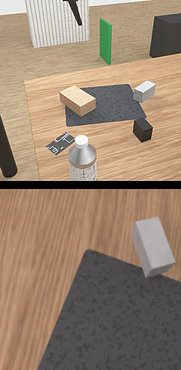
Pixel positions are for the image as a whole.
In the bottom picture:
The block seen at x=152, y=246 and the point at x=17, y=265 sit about 0.231 m from each other.
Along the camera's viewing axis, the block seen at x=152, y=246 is 0.433 m out.
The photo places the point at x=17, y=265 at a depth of 0.475 m.
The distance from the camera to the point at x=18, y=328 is 0.444 m.
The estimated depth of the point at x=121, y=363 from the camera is 0.427 m.
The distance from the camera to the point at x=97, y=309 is 0.453 m.
